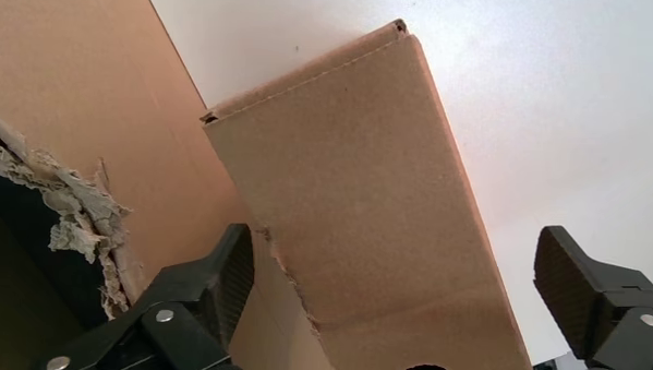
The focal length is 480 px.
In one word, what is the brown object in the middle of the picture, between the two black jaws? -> Box
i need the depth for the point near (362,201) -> ~11.2 cm
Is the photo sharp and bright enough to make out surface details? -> Yes, fairly clear and bright
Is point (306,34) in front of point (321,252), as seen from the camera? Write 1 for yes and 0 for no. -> 0
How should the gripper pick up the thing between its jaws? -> Close the jaws gently on its opposite sides so the cardboard doesn't get crushed.
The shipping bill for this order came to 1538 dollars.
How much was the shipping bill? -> 1538 dollars
